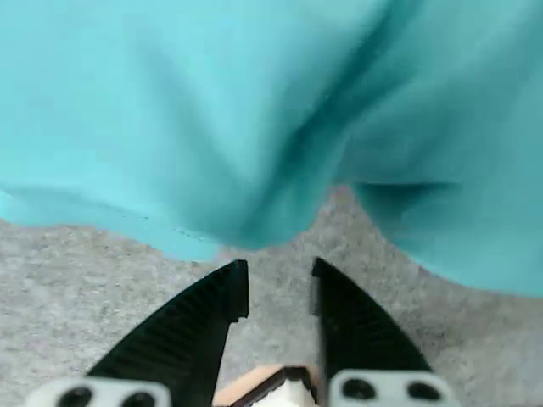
How far away from the viewer does the spot at (32, 68) sit? Use inches. Round it.
4 inches
depth of the spot at (15, 292)
Use inches. Round it.
7 inches
Please determine whether the spot at (518, 356) is closer to the camera than the spot at (411, 369).
no
Depth ordering question: the spot at (258, 363) in front of the spot at (254, 85) relative to the camera?
no
Distance between the spot at (411, 369) and the spot at (15, 292) please
Use inches. Round it.
7 inches
Estimate the distance between the camera and the spot at (193, 289). Use inches. Round it.
4 inches
